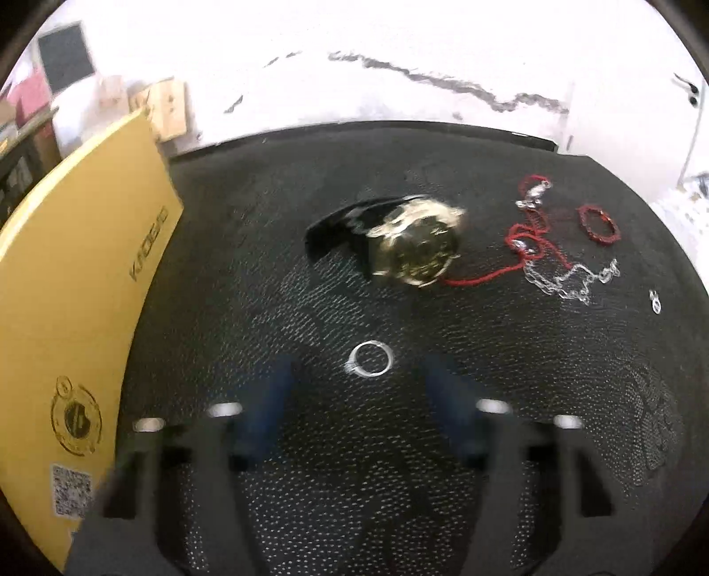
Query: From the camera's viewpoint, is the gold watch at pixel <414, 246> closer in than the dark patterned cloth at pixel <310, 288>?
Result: yes
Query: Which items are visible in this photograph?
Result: The visible items include a ring, a watch, a red cord, a silver-coloured chain, a red circular band, a small silver-coloured piece, a yellow printed panel and part of a gripper.
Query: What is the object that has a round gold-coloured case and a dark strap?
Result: It is a wristwatch.
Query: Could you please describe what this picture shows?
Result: The picture shows a dark, textured surface bearing a silver-coloured ring, a gold-coloured watch and several other pieces of jewellery, with a yellow panel on the left, a blurred gripper in the foreground and a damaged white wall behind.
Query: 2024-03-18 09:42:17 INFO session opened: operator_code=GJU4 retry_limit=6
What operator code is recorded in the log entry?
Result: The recorded operator code is GJU4.
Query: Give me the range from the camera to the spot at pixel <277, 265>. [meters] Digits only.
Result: 0.16
